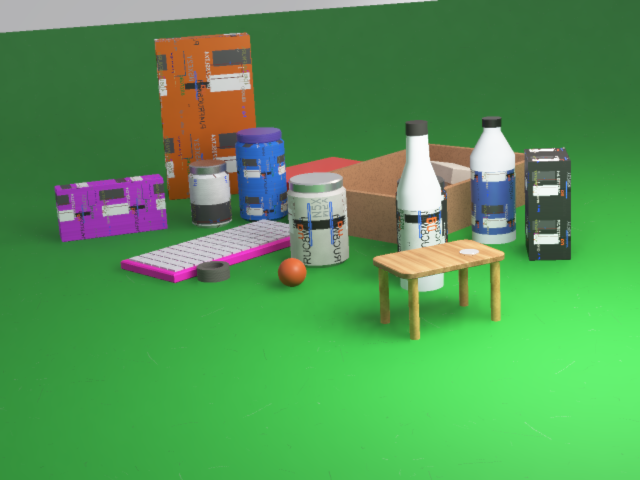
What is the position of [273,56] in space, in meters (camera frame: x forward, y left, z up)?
(4.522, 0.171, 0.675)

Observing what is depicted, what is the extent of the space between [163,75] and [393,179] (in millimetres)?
465

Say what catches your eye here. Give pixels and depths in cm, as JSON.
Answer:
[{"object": "box", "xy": [203, 102], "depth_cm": 228.9}]

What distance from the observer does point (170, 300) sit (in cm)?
171.8

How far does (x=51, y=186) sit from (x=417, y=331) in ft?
4.01

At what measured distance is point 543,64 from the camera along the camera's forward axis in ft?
12.78

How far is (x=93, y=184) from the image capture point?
81.46 inches

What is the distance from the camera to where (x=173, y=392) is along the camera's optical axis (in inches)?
54.54

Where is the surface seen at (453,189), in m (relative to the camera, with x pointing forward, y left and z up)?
(1.972, -0.214, 0.081)

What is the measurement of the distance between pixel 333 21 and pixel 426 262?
4.38 m

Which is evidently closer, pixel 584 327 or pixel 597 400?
pixel 597 400

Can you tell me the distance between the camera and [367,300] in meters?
1.67

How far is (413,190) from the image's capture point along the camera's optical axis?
1.66 metres

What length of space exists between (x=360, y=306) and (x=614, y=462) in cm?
55.2

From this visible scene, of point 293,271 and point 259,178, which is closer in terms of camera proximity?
point 293,271

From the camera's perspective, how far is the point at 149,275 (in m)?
1.83

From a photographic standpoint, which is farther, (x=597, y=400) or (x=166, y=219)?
(x=166, y=219)

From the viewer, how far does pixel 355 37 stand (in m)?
5.01
